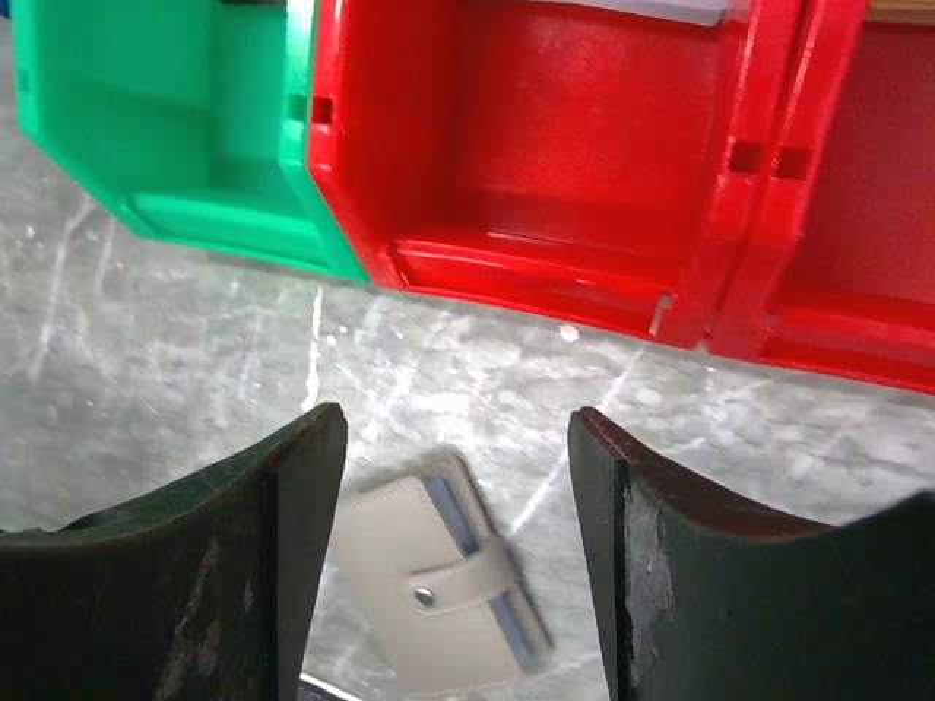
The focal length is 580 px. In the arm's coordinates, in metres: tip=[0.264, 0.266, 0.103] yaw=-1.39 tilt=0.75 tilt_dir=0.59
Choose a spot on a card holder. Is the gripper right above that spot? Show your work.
Card holder: at (427, 595)
Where the gripper would land: (551, 344)
Gap right in the image ≈ -0.047 m
Gap up in the image ≈ -0.112 m
Image right, in the arm's axes = (cos(yaw), sin(yaw)) = (cos(-1.39), sin(-1.39)) = (0.180, -0.984)
Image up, in the arm's axes = (-sin(yaw), cos(yaw)) = (0.984, 0.180)
Move = gap right × image right + gap up × image up = -0.047 × (0.180, -0.984) + (-0.112) × (0.984, 0.180) = (-0.119, 0.026) m
Target = tip + move = (0.264, 0.266) + (-0.119, 0.026) = (0.145, 0.292) m
Distance to move = √((-0.119)² + 0.026²) = 0.122 m
Lined up (within 0.02 m)? 0.122 ≥ 0.02, so no
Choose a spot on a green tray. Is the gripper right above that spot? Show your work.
Green tray: at (170, 102)
Where the gripper would land: (551, 344)
Gap right in the image ≈ -0.163 m
Gap up in the image ≈ 0.099 m
Image right, in the arm's axes = (cos(yaw), sin(yaw)) = (cos(-1.39), sin(-1.39)) = (0.180, -0.984)
Image up, in the arm's axes = (-sin(yaw), cos(yaw)) = (0.984, 0.180)
Move = gap right × image right + gap up × image up = -0.163 × (0.180, -0.984) + 0.099 × (0.984, 0.180) = (0.068, 0.178) m
Target = tip + move = (0.264, 0.266) + (0.068, 0.178) = (0.332, 0.444) m
Distance to move = √(0.068² + 0.178²) = 0.191 m
Lined up (within 0.02 m)? 0.191 ≥ 0.02, so no
